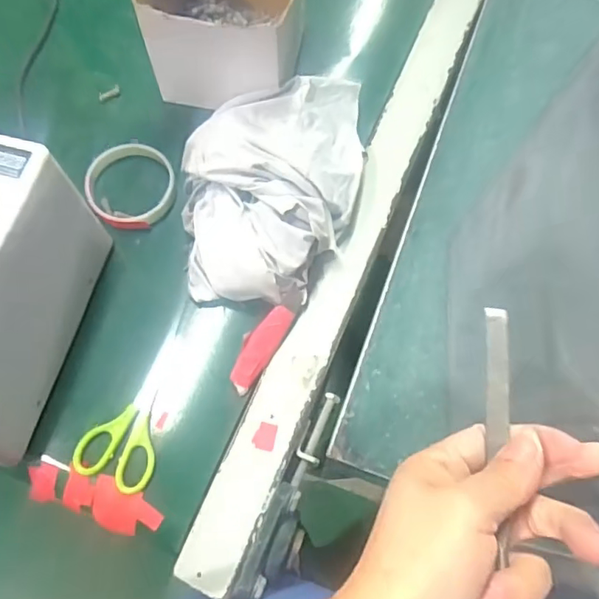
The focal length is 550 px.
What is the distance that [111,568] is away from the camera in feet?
3.108

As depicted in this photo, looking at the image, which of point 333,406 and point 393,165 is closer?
point 333,406

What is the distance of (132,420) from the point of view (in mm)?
454

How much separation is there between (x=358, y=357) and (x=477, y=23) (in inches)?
16.11

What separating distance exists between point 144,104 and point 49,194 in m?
0.209

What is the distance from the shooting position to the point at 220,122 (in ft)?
1.632

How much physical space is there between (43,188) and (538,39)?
557 mm

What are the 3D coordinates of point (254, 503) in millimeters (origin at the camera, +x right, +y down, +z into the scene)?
(-35, 161, 429)

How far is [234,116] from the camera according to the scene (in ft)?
1.639

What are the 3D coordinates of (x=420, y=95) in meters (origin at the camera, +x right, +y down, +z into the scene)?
(0.126, -0.213, 0.569)

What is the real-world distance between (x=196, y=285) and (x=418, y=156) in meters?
0.258

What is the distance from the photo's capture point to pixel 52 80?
55.8 centimetres

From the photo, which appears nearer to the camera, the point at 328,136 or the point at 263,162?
the point at 263,162

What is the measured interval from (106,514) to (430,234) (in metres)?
0.379

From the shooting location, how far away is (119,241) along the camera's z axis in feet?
1.666

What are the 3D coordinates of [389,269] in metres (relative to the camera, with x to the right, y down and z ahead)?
(0.085, -0.028, 0.514)

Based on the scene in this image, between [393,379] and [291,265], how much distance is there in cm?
13.5

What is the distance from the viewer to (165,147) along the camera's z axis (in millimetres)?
549

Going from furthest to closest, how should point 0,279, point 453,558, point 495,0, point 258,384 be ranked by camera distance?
point 495,0 → point 258,384 → point 0,279 → point 453,558

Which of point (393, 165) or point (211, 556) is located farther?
point (393, 165)

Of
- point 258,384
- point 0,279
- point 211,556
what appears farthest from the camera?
point 258,384

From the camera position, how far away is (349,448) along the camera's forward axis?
1.505 feet

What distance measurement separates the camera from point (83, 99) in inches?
22.26
